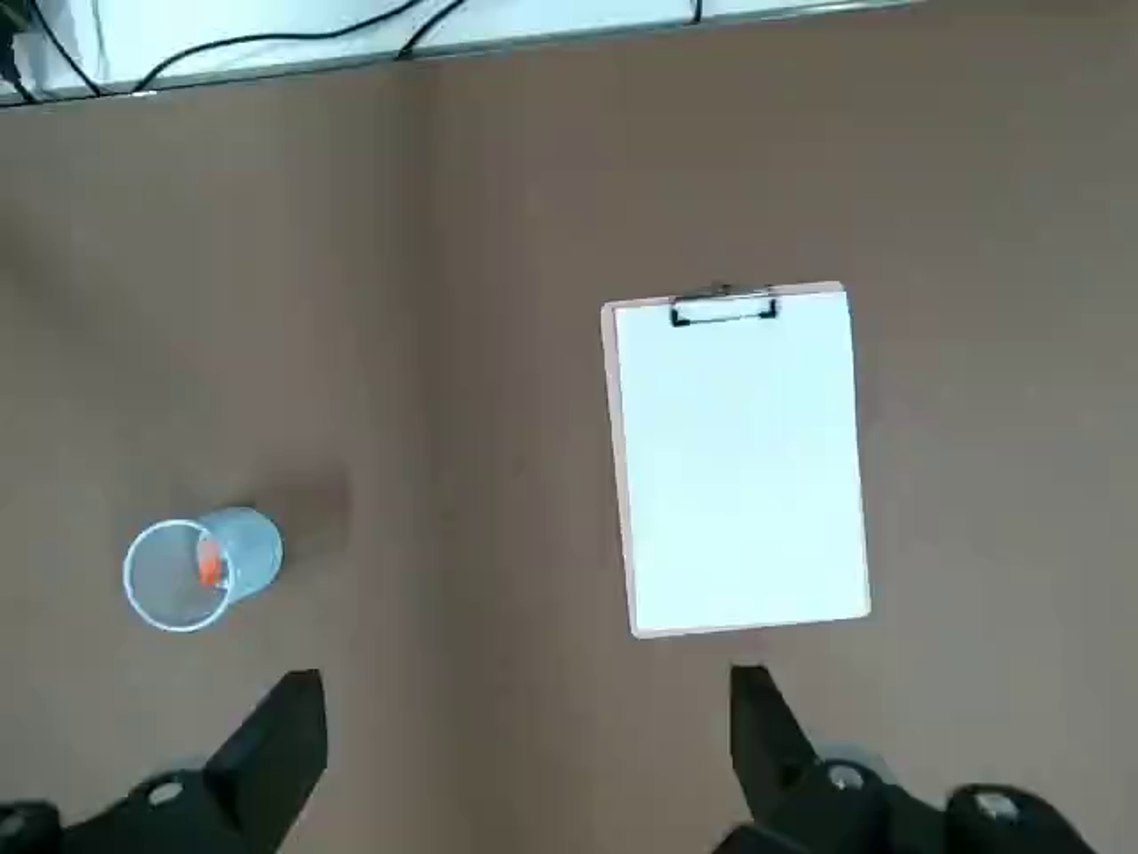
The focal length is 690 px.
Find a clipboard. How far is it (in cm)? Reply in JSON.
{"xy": [738, 459], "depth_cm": 63.0}
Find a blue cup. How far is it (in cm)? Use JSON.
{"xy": [201, 570], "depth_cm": 59.4}
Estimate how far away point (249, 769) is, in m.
0.108
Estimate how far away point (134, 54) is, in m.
0.632
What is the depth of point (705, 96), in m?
0.623
